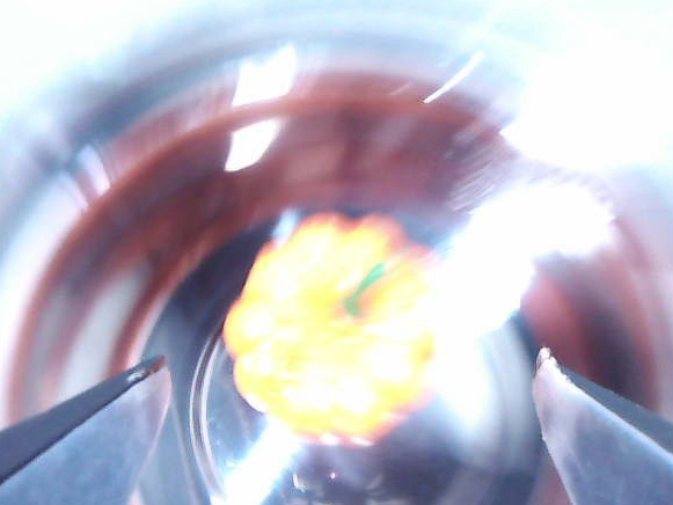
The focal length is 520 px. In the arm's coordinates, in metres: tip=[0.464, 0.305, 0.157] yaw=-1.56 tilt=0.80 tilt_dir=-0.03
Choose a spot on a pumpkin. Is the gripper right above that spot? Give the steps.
Pumpkin: pixel (327, 329)
Going straight down, the gripper lands at: (346, 398)
Error right in the image ≈ -0.007 m
Error up in the image ≈ 0.022 m
Image right, in the arm's axes = (cos(yaw), sin(yaw)) = (cos(-1.56), sin(-1.56)) = (0.011, -1.000)
Image up, in the arm's axes = (-sin(yaw), cos(yaw)) = (1.000, 0.011)
Move = error right · image right + error up · image up = -0.007 · (0.011, -1.000) + 0.022 · (1.000, 0.011) = (0.022, 0.007) m
Target = tip + move = (0.464, 0.305) + (0.022, 0.007) = (0.486, 0.312) m
Length of the move = √(0.022² + 0.007²) = 0.023 m
Lined up (within 0.02 m)? 0.023 ≥ 0.02, so no
